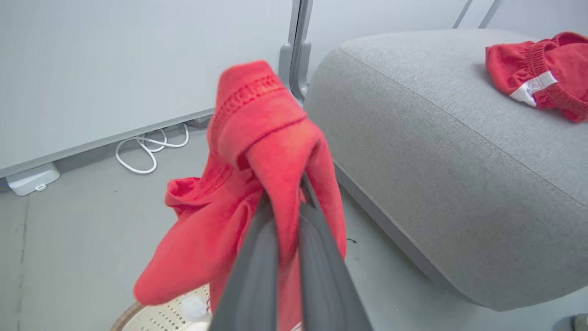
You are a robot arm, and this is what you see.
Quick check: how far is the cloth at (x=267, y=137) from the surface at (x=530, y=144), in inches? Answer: 14.7
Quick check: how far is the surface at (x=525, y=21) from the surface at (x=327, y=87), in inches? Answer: 47.1
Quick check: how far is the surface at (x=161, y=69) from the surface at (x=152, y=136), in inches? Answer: 9.2
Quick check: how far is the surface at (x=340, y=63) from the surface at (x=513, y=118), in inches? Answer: 11.7
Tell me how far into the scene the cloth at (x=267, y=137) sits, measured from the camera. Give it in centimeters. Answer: 7.0
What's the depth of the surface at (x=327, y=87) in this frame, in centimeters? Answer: 47.9
